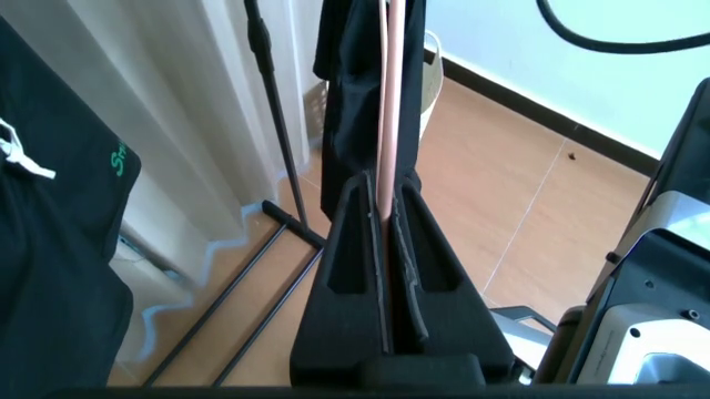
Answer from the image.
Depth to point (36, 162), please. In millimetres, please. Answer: 413 mm
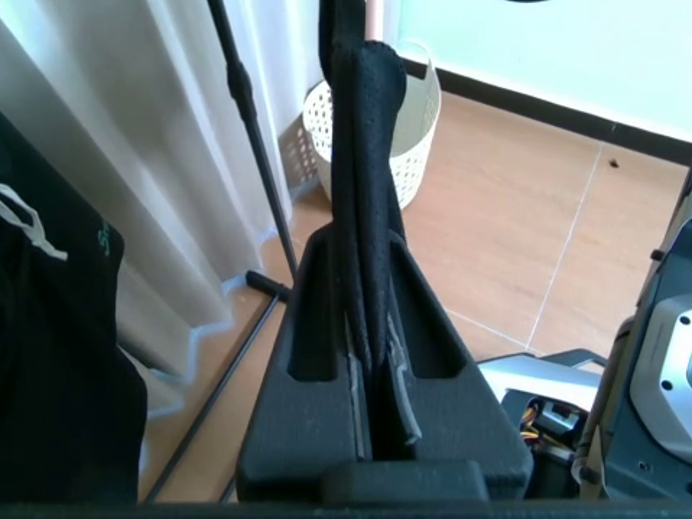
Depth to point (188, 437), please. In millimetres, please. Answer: 1215 mm
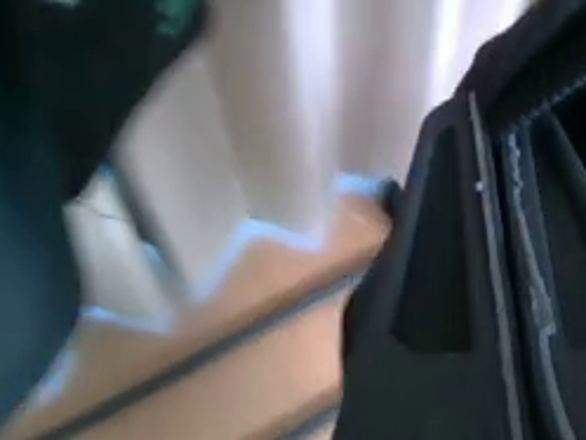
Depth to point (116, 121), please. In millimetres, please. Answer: 543 mm
